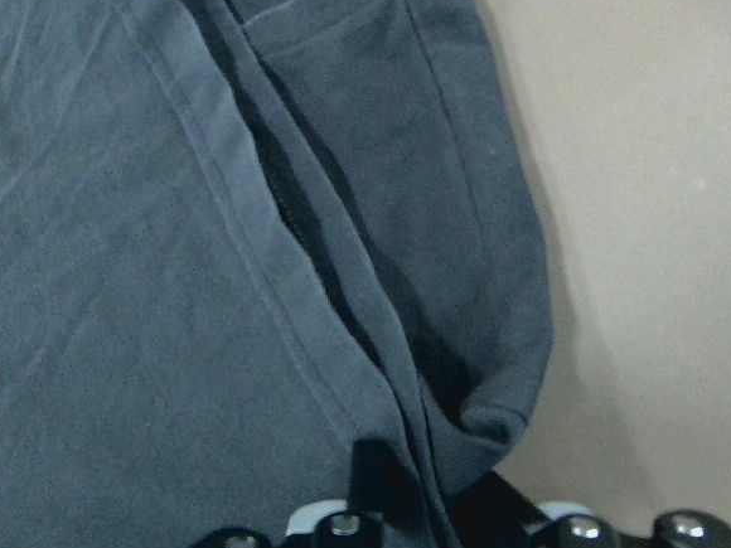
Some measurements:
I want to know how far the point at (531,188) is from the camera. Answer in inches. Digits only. 6.6
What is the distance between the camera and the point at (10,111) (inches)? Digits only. 8.4
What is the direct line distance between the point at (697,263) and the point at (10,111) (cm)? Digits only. 23.2
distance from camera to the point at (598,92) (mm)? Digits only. 165
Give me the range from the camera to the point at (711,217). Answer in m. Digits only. 0.150
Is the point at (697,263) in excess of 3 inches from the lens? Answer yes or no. Yes
